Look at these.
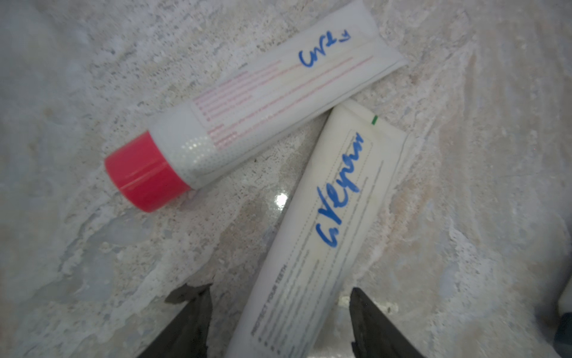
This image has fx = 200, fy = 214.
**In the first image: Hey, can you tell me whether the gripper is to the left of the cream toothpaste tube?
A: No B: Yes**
B

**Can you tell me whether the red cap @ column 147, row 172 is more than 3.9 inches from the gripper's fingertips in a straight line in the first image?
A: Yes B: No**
B

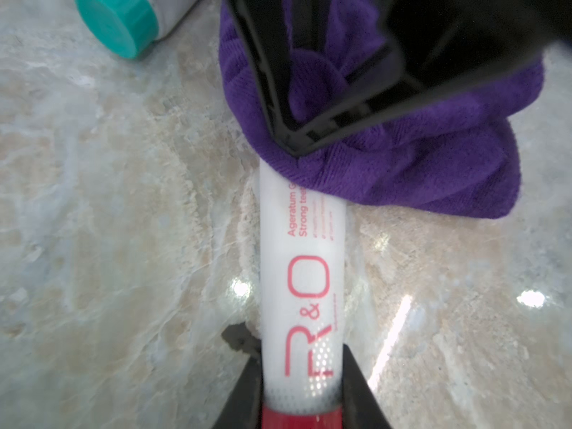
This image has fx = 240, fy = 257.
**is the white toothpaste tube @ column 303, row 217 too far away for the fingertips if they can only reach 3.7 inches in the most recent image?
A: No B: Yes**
A

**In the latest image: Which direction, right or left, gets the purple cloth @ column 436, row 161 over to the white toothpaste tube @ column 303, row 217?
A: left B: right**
A

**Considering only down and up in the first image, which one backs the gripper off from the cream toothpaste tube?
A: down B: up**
A

